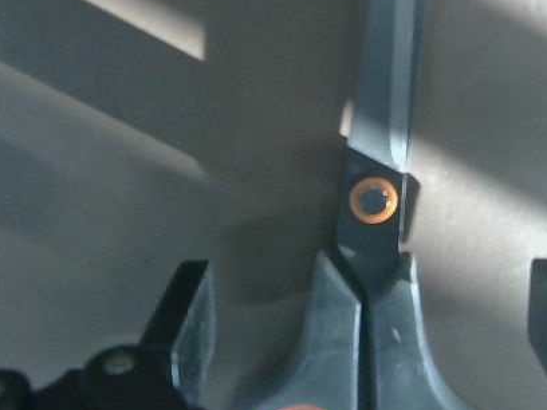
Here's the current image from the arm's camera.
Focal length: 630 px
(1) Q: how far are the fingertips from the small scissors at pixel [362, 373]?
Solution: That's about 2.3 centimetres.
